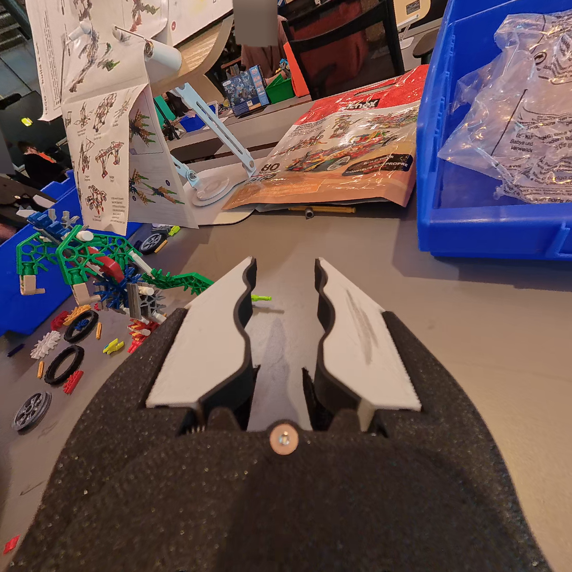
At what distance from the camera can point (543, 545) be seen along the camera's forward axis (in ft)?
0.313

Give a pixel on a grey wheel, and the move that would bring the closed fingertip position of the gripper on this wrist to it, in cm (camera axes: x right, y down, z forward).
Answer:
[31, 410], offset (-26.4, 14.4, 9.6)

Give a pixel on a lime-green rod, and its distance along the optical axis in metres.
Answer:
(261,298), 0.212 metres

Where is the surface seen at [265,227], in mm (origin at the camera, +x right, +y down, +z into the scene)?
(-25, -73, 300)

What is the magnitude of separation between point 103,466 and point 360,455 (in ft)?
0.175

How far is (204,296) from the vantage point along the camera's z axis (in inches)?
3.95

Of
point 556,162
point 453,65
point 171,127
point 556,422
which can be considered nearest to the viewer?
point 556,422

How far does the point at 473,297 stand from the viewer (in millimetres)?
161

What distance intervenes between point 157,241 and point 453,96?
1.385 ft

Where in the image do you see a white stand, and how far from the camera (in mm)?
(216, 186), 406 mm

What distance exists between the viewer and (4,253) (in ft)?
1.026

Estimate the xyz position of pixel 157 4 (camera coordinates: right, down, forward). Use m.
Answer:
(-0.119, -0.261, 0.223)

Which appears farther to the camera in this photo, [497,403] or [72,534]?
[497,403]

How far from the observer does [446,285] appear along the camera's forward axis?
0.173 metres

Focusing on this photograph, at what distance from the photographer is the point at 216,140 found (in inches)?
23.84

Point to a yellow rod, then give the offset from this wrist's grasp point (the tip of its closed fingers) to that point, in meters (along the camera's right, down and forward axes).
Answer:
(322, 209), offset (0.041, -0.072, 0.121)

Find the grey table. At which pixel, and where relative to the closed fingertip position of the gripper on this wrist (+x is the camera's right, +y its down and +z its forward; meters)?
(449, 325), offset (0.106, 0.040, 0.004)

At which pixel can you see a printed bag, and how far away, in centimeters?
(334, 158), 32.5 centimeters

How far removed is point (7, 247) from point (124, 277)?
0.268 m

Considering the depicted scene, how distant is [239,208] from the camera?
34.1 cm

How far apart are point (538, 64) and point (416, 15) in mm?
1834

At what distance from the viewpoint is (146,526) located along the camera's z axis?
0.040 meters

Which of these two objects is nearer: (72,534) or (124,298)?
(72,534)
